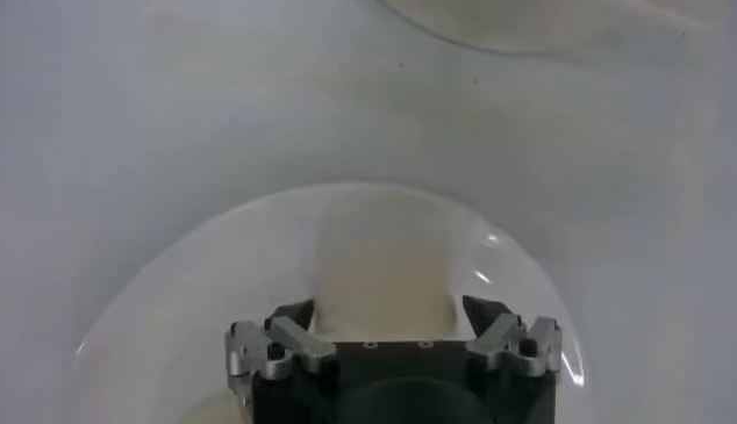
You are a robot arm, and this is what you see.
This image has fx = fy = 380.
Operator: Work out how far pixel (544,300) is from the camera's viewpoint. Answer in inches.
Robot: ~9.7 in
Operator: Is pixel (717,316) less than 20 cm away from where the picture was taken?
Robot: no
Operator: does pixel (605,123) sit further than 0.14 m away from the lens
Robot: yes
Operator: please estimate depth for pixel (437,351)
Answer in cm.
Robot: ~15.6 cm
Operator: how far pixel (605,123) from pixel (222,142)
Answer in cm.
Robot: ~26.4 cm
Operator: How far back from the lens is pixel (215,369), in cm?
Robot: ~21.7 cm
